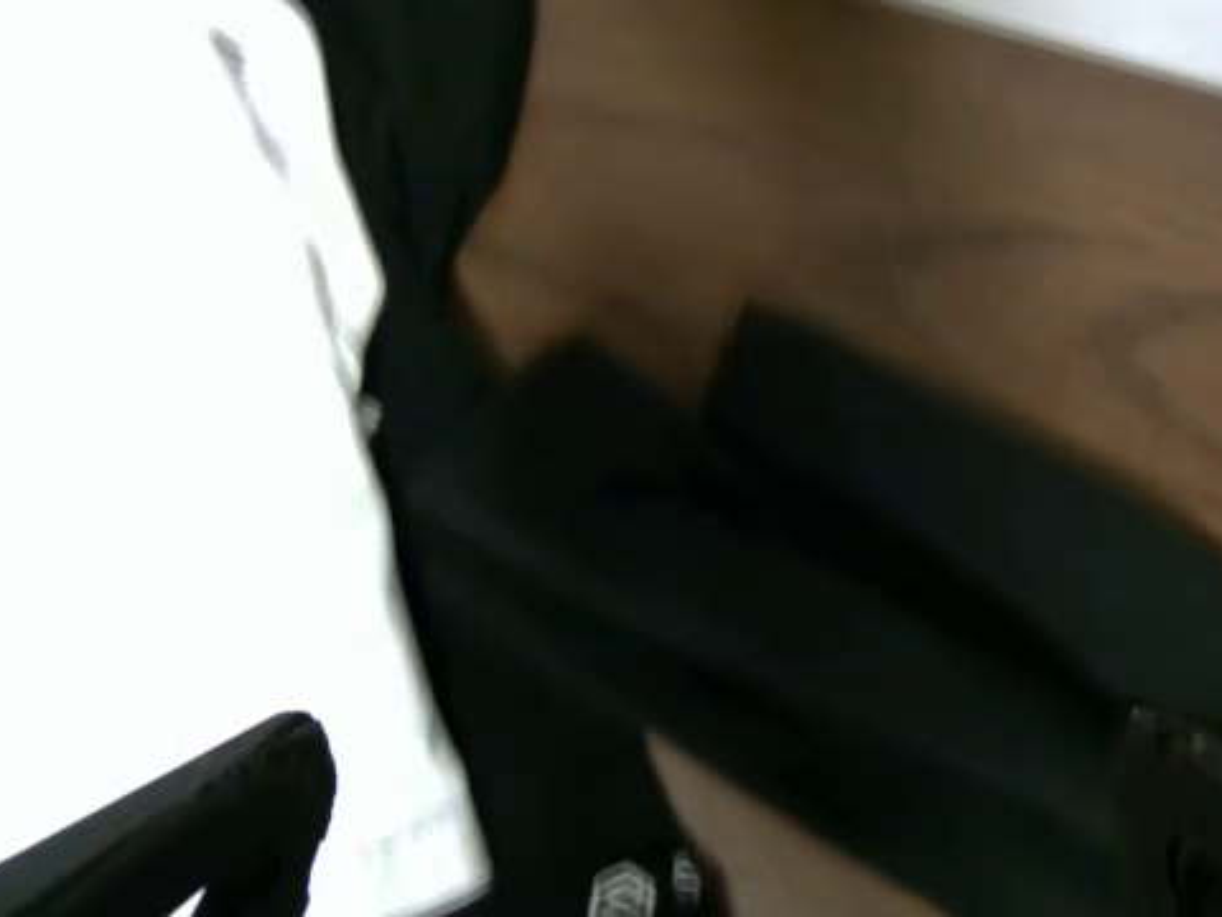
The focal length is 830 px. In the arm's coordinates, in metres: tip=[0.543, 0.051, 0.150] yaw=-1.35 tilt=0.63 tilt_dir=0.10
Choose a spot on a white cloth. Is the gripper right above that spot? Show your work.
White cloth: pixel (148, 587)
Spot straight below the gripper: (674, 660)
Offset right in the picture ≈ -0.138 m
Offset up in the picture ≈ 0.020 m
Picture right, in the arm's axes = (cos(yaw), sin(yaw)) = (cos(-1.35), sin(-1.35)) = (0.219, -0.976)
Picture up, in the arm's axes = (-sin(yaw), cos(yaw)) = (0.976, 0.219)
Move = offset right · picture right + offset up · picture up = -0.138 · (0.219, -0.976) + 0.020 · (0.976, 0.219) = (-0.011, 0.139) m
New position = tip + move = (0.543, 0.051) + (-0.011, 0.139) = (0.532, 0.190) m
Length of the move = √((-0.011)² + 0.139²) = 0.139 m
Lined up (within 0.02 m)? 0.139 ≥ 0.02, so no
